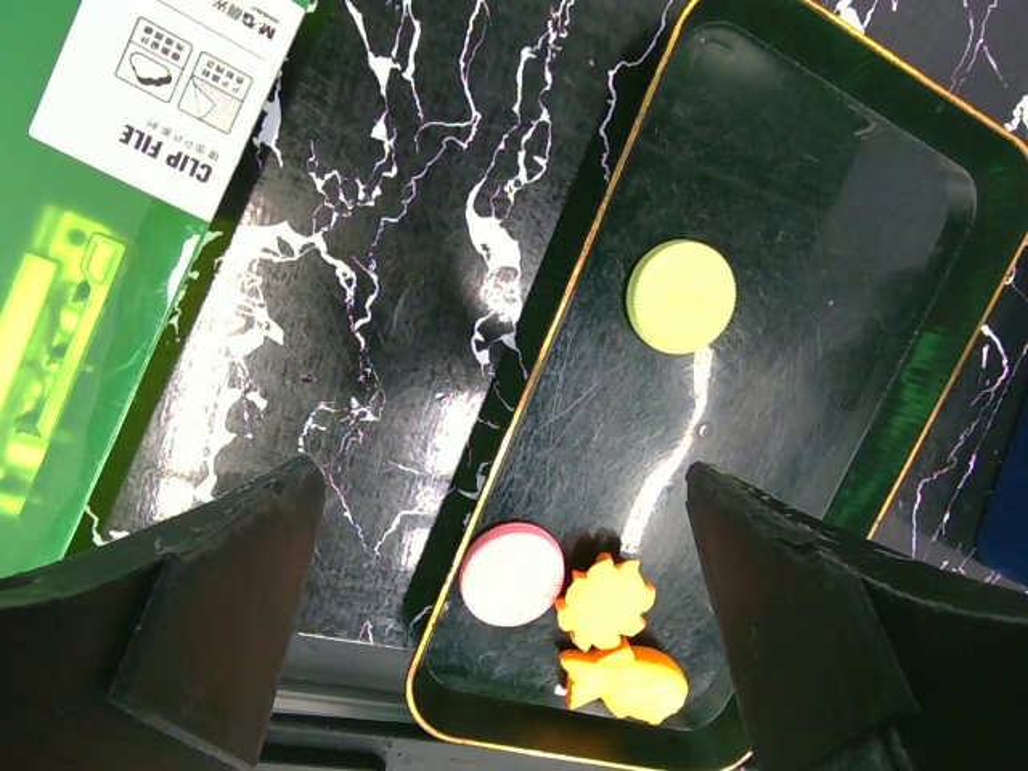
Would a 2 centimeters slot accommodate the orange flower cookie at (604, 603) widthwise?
Nope
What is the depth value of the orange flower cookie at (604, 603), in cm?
Roughly 26.5 centimeters
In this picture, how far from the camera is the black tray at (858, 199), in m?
Roughly 0.264 meters
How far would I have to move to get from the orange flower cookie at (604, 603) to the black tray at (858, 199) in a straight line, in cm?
Roughly 20.2 centimeters
